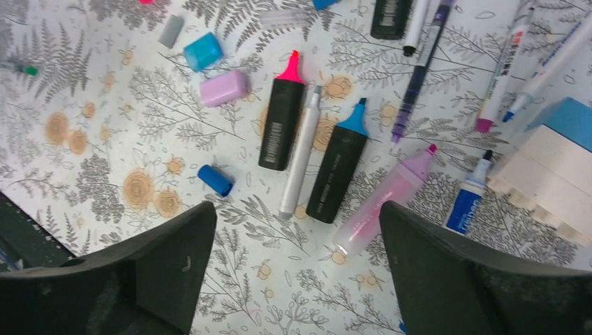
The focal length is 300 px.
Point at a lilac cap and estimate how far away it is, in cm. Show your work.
Location: (223, 88)
Opposite edges: (201, 96), (245, 80)
Apparent size = √((245 - 201)² + (96 - 80)²) = 47 px
Real size ≈ 4.3 cm
Depth = focal length × real size / apparent size = 300 × 4.3 / 47 = 27.4 cm
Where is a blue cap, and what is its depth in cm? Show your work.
Location: (214, 179)
Opposite edges: (200, 169), (230, 191)
Apparent size = √((230 - 200)² + (191 - 169)²) = 37 px
Real size ≈ 3.3 cm
Depth = focal length × real size / apparent size = 300 × 3.3 / 37 = 26.8 cm
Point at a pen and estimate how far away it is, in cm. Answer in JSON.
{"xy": [434, 31], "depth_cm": 21.5}
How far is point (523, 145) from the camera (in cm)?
17.5
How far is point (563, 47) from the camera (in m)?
0.188
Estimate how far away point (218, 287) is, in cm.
27.7
